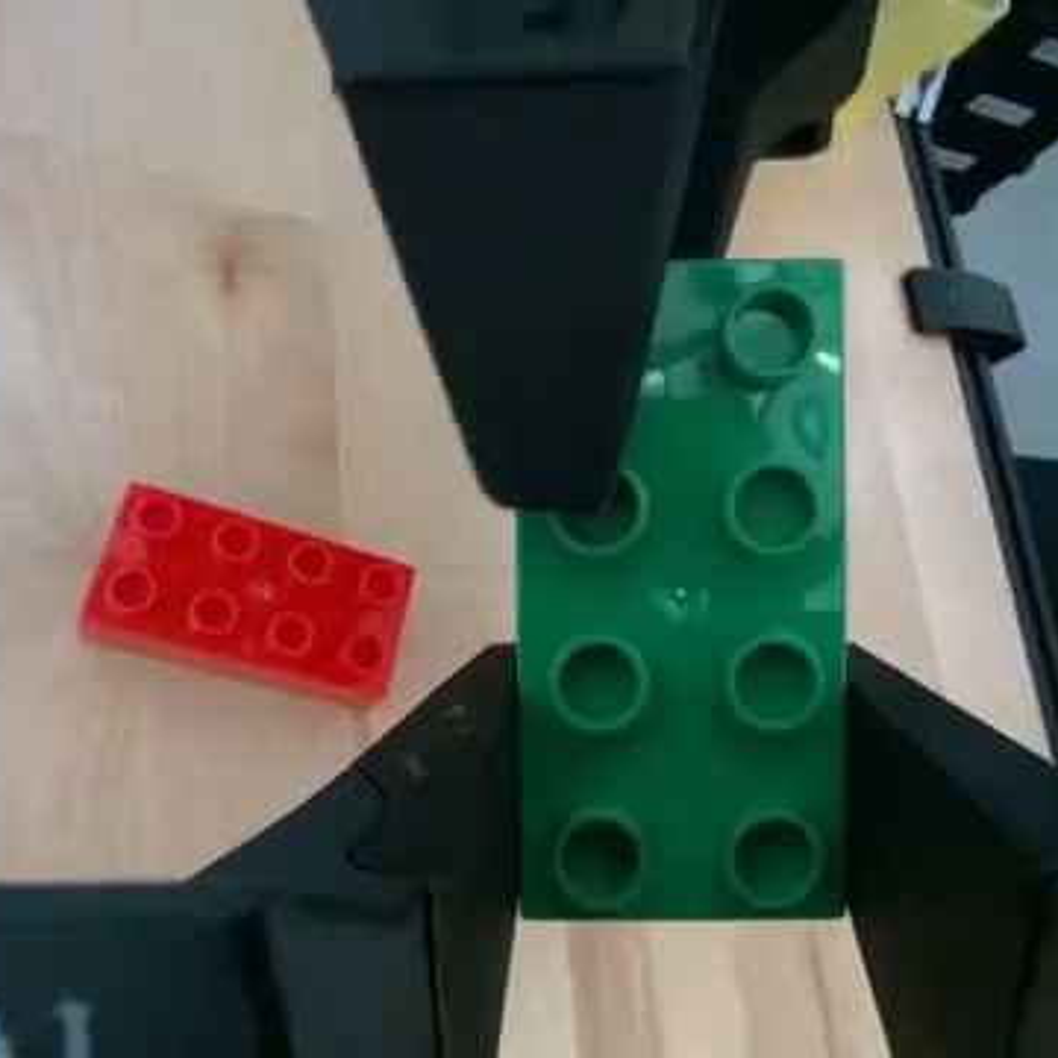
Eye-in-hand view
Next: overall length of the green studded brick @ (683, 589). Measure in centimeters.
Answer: 6.3
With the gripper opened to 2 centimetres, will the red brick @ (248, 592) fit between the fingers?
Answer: no
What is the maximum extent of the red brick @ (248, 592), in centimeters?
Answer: 6.2
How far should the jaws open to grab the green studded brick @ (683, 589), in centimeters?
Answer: 3.1
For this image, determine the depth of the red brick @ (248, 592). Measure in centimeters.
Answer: 19.9
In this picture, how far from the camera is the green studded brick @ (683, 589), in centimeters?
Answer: 9.1
